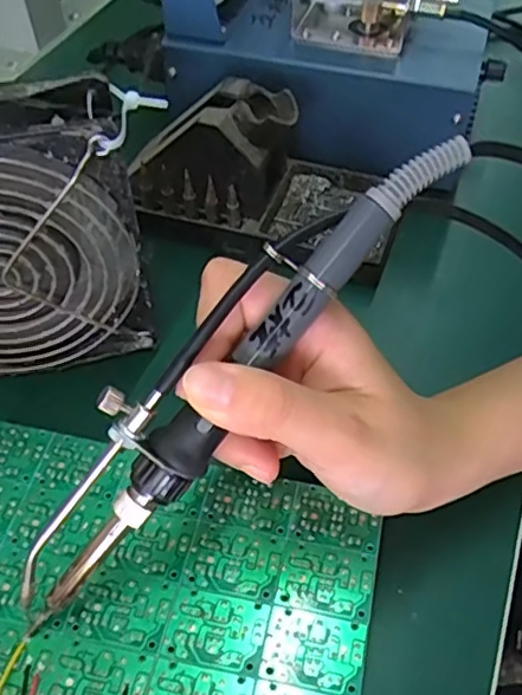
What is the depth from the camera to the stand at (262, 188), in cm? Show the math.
Edge pixels: (140, 218), (291, 91)
Real size across the line of sight ≈ 10.8 cm
Size in pixels = √((291 − 140)² + (218 − 91)²) = 197 px
Focal length ≈ 670 px
Distance = focal length × real size ÷ size in pixels = 670 × 10.8 ÷ 197 = 36.7 cm
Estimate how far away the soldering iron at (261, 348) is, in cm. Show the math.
Edge pixels: (466, 140), (22, 584)
Real size across the line of sight ≈ 20.1 cm
Size in pixels = √((466 − 22)² + (584 − 140)²) = 628 px
Distance = focal length × real size ÷ size in pixels = 670 × 20.1 ÷ 628 = 21.4 cm
